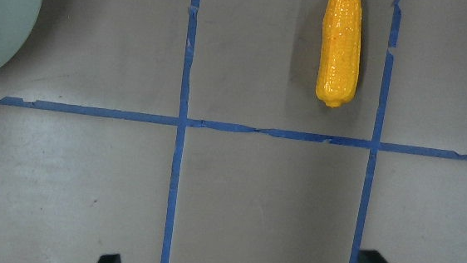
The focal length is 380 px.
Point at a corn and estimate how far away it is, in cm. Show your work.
Pixel: (341, 23)
Edge pixels: (322, 42), (360, 46)
Size in pixels = sqrt((360 - 322)**2 + (46 - 42)**2) = 38 px
Actual size ~ 4.1 cm
Depth = focal length * actual size / size in pixels = 380 * 4.1 / 38 = 41.0 cm
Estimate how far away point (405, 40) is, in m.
0.454
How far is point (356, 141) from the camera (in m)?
0.468
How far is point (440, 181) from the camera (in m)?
0.476
